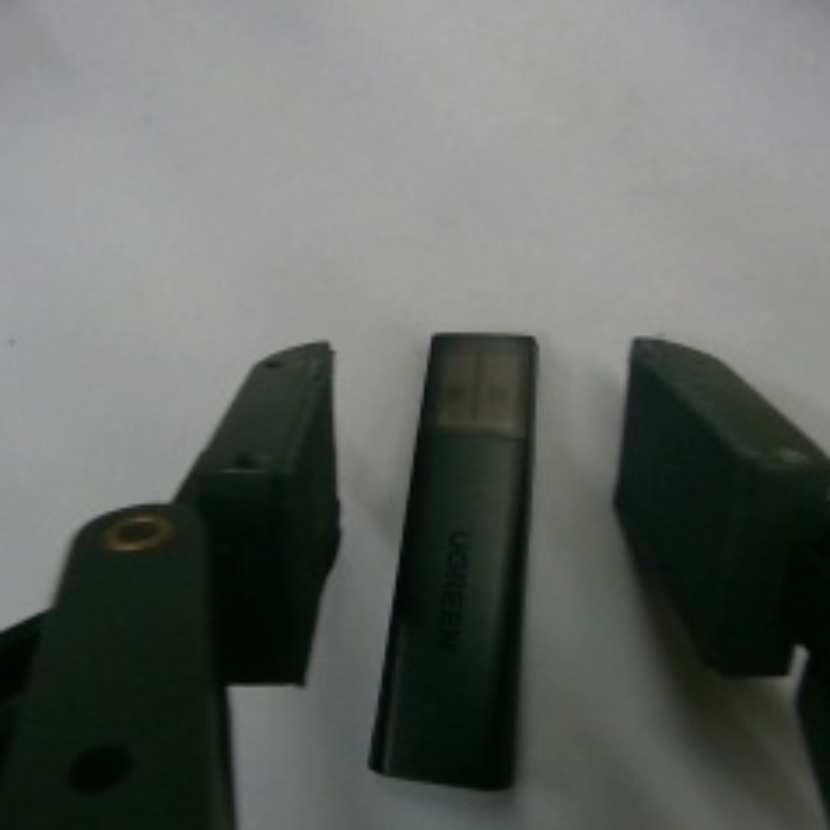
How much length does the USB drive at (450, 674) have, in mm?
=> Best guess, 60 mm.
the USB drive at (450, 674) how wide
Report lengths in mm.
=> Around 16 mm, I'd say.
